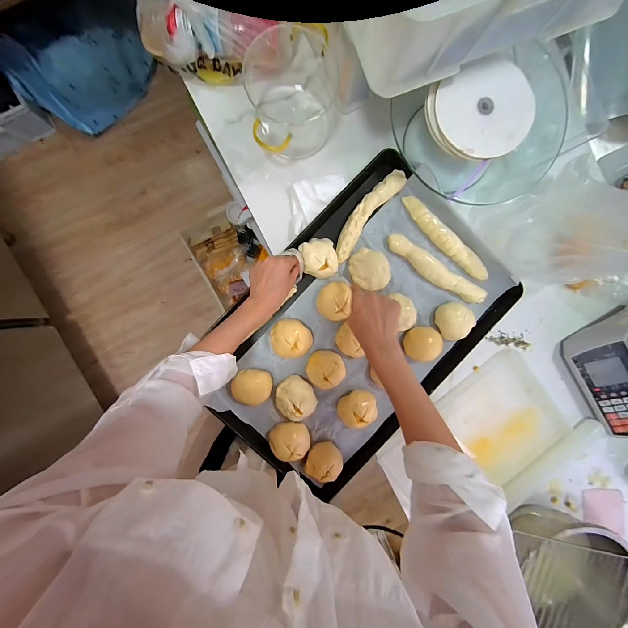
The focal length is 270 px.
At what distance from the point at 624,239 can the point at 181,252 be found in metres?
1.434

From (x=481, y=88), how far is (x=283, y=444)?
682 mm

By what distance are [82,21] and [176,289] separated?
3.381 feet

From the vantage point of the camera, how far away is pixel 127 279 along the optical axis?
4.225 feet

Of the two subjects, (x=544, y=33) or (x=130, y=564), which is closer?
(x=130, y=564)

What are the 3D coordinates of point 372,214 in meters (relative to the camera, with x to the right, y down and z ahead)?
(0.115, -0.196, 0.538)

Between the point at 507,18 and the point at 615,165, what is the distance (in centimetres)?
50.8

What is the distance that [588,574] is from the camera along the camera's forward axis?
1.709 ft

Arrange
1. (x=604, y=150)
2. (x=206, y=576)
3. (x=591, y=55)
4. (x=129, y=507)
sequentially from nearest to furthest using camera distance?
1. (x=206, y=576)
2. (x=129, y=507)
3. (x=591, y=55)
4. (x=604, y=150)

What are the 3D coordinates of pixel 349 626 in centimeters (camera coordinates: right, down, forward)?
(2.4, 21.5, 18.7)

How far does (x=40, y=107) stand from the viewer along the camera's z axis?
47.11 inches

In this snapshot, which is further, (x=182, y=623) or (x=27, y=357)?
(x=27, y=357)

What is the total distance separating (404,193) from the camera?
1.774ft

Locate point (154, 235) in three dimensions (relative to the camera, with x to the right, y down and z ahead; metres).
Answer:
(-0.755, -0.373, 1.293)

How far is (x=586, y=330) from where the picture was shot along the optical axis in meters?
0.573

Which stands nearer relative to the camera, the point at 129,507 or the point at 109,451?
the point at 129,507

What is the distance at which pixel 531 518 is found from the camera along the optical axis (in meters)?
0.544

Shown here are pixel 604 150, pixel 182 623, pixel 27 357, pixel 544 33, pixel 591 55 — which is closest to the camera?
pixel 182 623

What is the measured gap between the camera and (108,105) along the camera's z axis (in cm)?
125.6

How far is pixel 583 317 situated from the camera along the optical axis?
1.925 feet

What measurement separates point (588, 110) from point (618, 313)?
0.420 m

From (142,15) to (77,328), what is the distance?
1289 millimetres

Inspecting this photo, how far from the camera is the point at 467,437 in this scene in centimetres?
57.1
